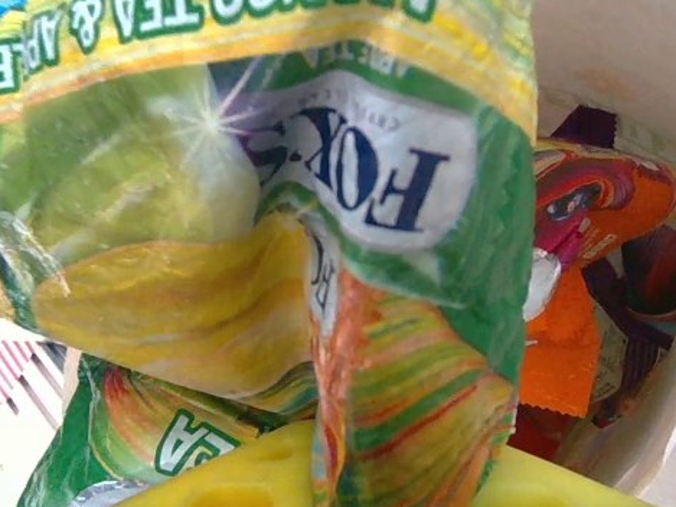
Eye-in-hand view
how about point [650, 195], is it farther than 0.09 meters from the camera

Yes.

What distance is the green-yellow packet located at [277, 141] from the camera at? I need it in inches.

Maybe 2.4 inches.

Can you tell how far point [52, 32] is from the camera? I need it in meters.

That's 0.067 meters.

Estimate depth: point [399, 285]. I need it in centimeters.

Somewhere near 5.5 centimeters.

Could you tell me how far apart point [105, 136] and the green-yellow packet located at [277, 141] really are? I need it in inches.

Best guess: 0.8 inches.

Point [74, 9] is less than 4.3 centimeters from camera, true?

No.

